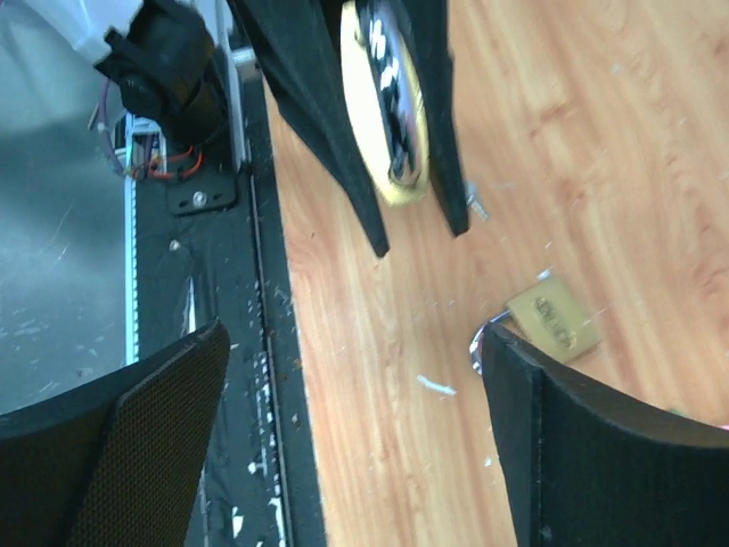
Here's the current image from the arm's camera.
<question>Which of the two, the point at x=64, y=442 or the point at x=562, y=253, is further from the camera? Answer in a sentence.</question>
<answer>I think the point at x=562, y=253.</answer>
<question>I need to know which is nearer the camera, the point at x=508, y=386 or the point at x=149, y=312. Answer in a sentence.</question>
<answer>The point at x=508, y=386 sits closer.</answer>
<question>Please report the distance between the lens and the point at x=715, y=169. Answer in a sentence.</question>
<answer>I'd estimate 17.2 in.</answer>
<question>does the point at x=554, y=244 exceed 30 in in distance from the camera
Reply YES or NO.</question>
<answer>NO.</answer>
